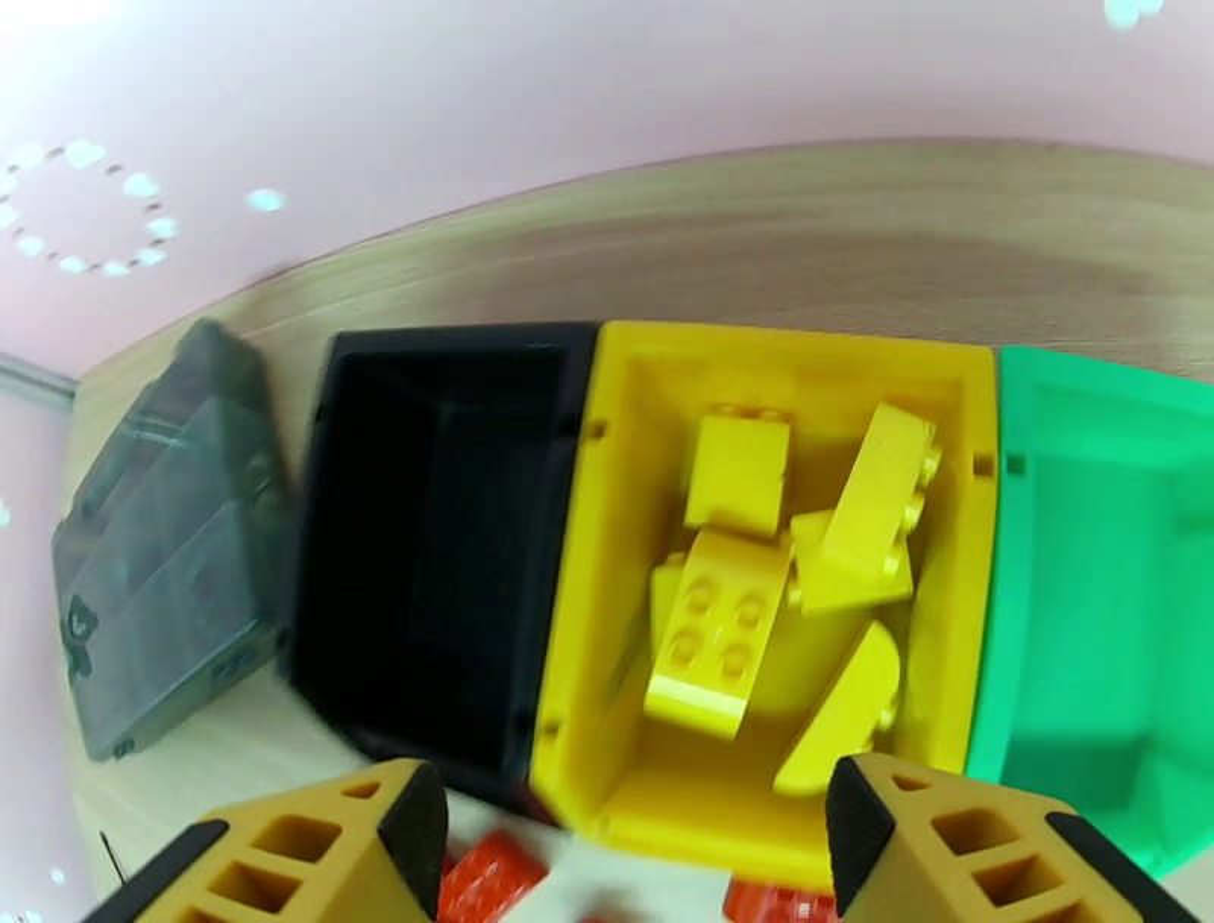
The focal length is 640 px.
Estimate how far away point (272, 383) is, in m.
0.354
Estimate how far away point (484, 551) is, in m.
0.280
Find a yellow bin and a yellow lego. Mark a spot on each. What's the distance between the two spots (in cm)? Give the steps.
Yellow bin: pixel (638, 784), depth ≈ 22.1 cm
Yellow lego: pixel (730, 588), depth ≈ 19.4 cm
Gap across the image ≈ 8.6 cm
Depth gap = 22.1 − 19.4 = 2.7 cm
Total distance = √(gap across the image² + depth gap²) = √(8.6² + 2.7²) = 9.0 cm
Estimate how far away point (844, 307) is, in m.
0.250
